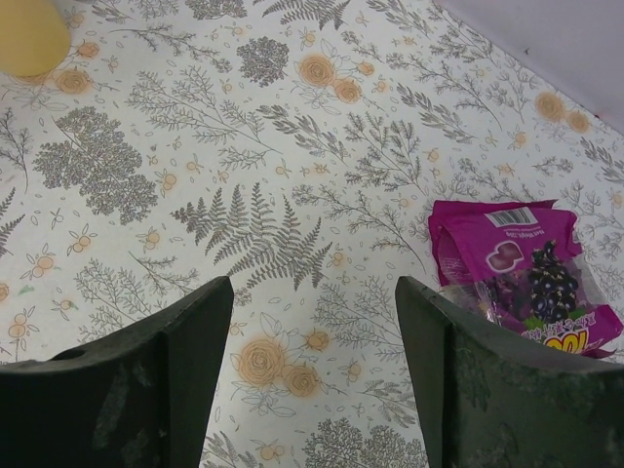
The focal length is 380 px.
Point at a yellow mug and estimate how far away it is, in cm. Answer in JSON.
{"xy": [35, 41], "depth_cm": 34.7}
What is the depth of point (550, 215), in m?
0.36
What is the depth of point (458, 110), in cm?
44.4
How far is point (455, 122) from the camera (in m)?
0.44
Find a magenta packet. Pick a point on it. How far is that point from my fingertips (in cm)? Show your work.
Where the fingertips would meet: at (311, 288), depth ≈ 14.9 cm
Magenta packet: at (510, 262), depth ≈ 32.9 cm
Ahead = object depth - fingertip depth = 32.9 - 14.9 = 18.0 cm
Right of the fingertips ≈ 17.0 cm
Down from the fingertips ≈ 0.2 cm
Straight-line distance = √(ahead² + right² + down²) = √(18.0² + 17.0² + 0.2²) = 24.8 cm
